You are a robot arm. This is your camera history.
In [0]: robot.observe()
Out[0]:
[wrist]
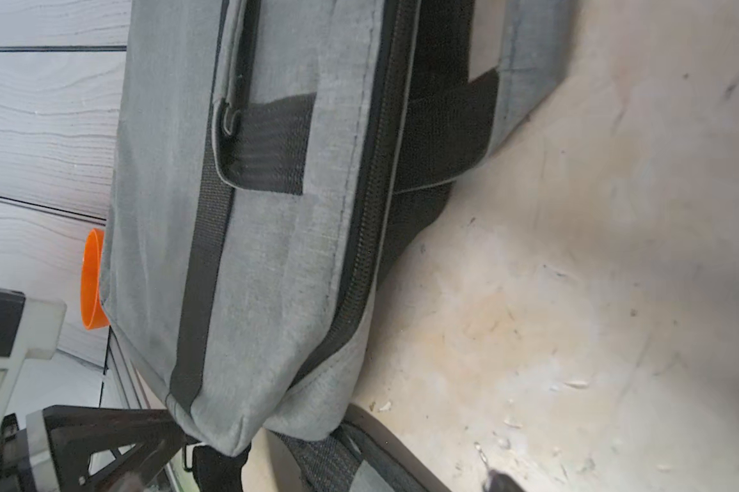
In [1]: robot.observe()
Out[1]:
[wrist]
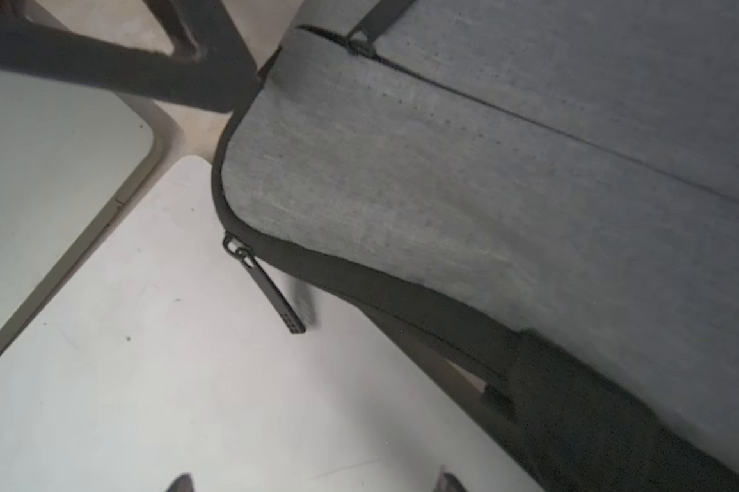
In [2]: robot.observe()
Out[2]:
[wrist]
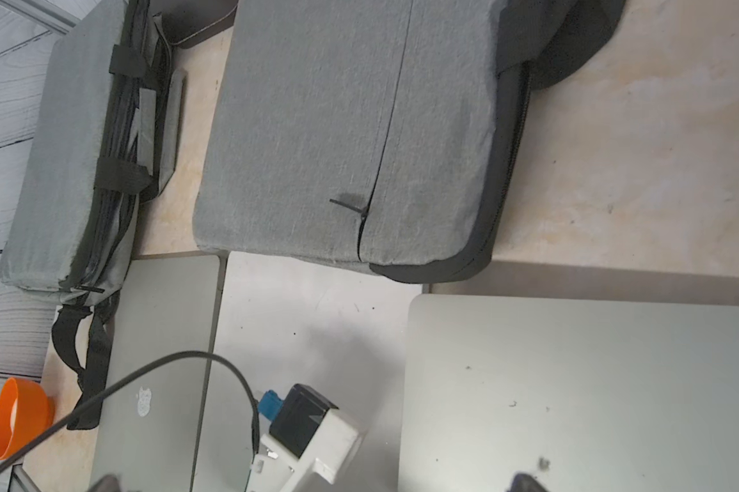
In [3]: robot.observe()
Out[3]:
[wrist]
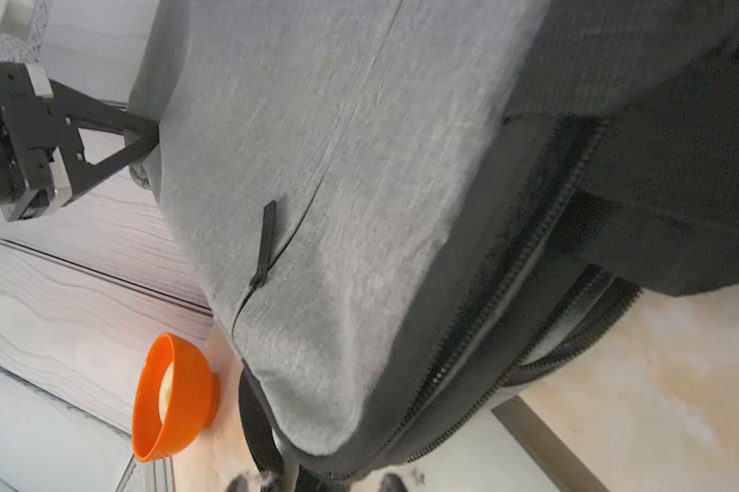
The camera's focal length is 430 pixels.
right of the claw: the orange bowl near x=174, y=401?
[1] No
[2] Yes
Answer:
1
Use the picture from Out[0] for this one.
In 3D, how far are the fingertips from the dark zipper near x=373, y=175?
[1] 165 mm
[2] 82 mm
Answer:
2
